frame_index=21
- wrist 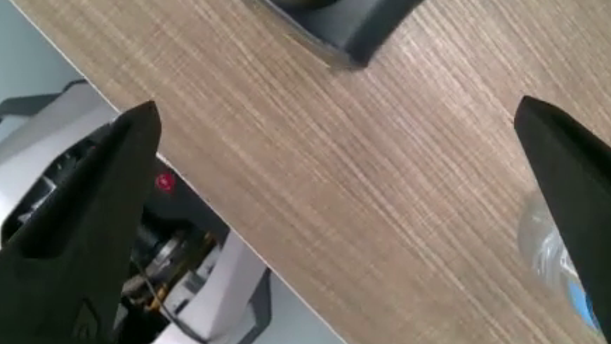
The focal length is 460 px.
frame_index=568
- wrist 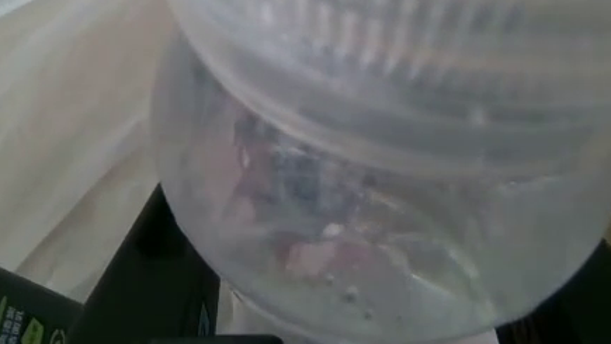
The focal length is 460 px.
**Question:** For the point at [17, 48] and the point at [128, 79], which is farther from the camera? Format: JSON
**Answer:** {"result": "point at [128, 79]"}

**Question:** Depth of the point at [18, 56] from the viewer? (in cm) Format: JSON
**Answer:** {"result_cm": 16.9}

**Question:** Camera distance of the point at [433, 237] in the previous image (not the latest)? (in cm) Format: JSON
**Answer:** {"result_cm": 21.4}

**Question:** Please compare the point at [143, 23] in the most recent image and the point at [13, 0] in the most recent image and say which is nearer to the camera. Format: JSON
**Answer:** {"result": "point at [13, 0] in the most recent image"}

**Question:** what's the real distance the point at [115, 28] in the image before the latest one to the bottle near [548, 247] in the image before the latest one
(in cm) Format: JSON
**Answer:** {"result_cm": 22.1}

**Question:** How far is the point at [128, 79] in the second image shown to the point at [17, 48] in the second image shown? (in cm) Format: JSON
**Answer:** {"result_cm": 4.8}

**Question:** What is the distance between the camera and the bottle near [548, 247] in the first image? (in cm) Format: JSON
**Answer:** {"result_cm": 21.3}

